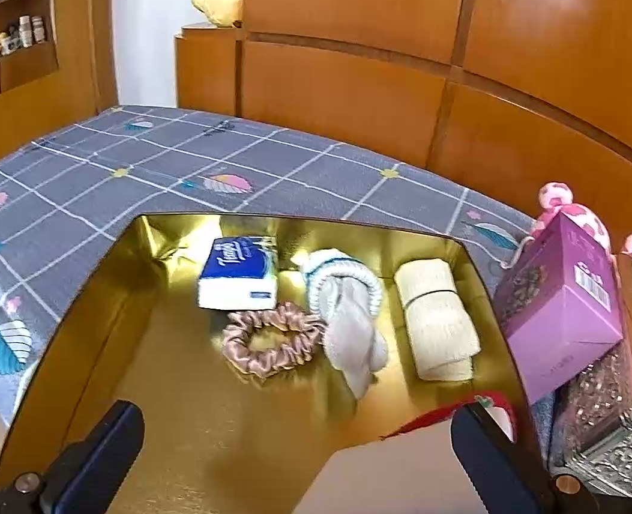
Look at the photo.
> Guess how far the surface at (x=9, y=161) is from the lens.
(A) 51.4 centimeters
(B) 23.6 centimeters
A
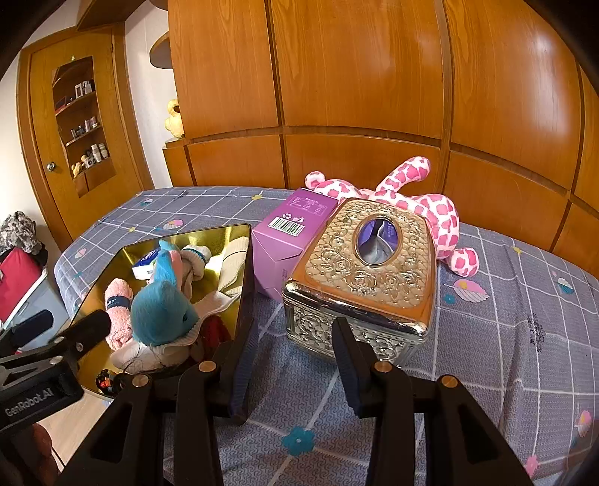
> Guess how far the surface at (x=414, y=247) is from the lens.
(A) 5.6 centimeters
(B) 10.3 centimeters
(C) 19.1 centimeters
C
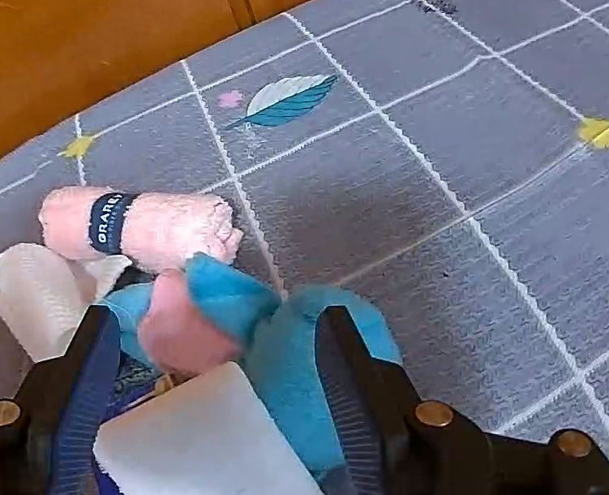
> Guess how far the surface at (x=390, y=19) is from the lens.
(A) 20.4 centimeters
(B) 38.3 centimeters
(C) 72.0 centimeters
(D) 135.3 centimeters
B
